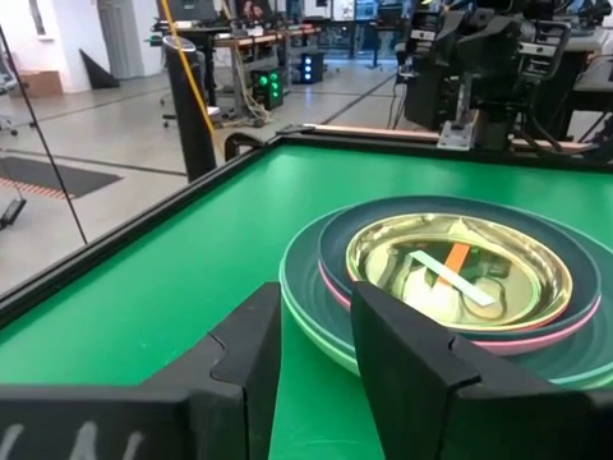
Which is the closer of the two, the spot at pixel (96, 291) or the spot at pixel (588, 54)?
the spot at pixel (96, 291)
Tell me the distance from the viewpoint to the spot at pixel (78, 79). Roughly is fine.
224 in
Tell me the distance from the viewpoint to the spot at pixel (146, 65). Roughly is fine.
244 in
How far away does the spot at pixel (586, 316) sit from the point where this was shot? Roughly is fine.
10 in
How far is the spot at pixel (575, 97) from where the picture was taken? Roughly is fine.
37 in
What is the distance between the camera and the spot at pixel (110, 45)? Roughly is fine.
228 in
